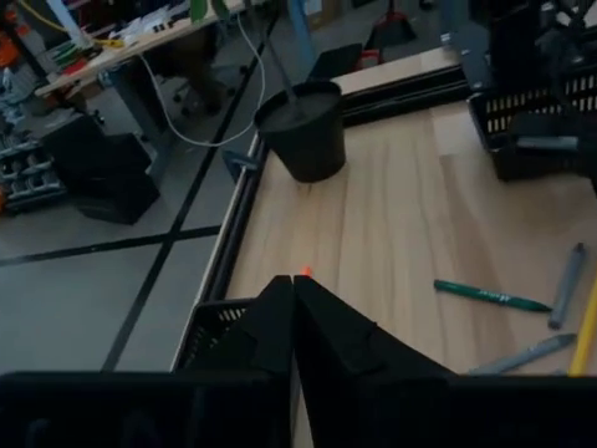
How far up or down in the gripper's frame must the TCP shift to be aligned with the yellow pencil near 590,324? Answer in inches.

It's 4.3 in down in the gripper's frame.

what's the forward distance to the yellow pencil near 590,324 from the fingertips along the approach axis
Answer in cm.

The yellow pencil near 590,324: 15.3 cm.

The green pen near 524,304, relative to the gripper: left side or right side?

That's right.

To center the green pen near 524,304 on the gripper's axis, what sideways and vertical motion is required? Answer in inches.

You'd move 7.8 in to the right and 4.3 in down.

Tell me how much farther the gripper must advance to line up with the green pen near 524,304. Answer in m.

0.183 m in the pointing direction.

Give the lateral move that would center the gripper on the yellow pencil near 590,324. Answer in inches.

Close to 9.0 in to the right.

